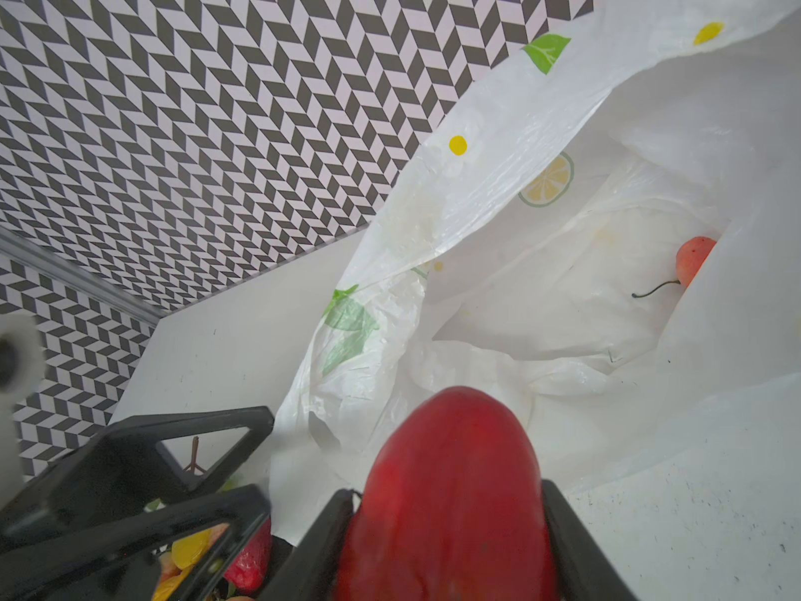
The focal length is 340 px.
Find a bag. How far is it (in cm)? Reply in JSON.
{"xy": [507, 314], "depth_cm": 35.4}
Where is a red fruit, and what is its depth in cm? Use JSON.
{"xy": [447, 535], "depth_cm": 6.9}
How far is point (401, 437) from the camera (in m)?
0.088
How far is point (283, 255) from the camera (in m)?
0.639
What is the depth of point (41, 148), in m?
0.465
